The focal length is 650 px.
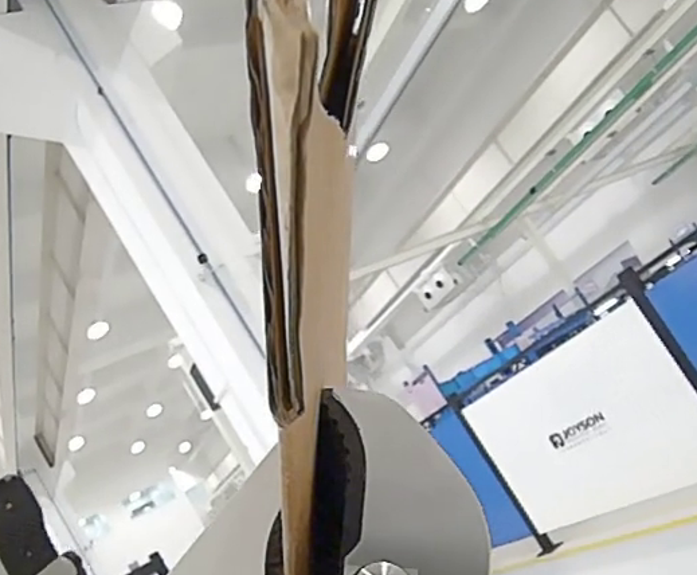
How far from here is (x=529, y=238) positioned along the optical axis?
533.7 centimetres

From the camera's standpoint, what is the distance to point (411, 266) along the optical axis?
6.01 meters

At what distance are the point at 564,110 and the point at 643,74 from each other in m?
0.65

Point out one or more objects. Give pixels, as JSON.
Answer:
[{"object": "cardboard", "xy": [301, 273]}]

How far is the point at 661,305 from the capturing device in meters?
3.13

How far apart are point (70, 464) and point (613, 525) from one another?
4586 mm

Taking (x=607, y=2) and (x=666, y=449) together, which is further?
(x=607, y=2)

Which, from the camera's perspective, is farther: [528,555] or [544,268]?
[544,268]

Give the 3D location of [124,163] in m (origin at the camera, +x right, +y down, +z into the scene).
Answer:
(-1.082, -0.547, 3.164)

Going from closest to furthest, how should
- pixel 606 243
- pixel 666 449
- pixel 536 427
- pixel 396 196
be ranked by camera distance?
pixel 666 449 → pixel 536 427 → pixel 606 243 → pixel 396 196

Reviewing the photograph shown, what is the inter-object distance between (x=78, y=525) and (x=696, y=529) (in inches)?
192.49

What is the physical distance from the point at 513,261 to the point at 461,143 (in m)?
1.34

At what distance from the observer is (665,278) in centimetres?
309.8

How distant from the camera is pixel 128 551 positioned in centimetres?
526.6

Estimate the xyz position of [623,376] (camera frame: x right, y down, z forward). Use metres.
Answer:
(1.373, 0.468, 3.307)

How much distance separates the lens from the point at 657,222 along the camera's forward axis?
15.142 feet

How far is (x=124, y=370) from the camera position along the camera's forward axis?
560.2 centimetres

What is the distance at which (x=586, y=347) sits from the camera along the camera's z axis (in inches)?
135.04
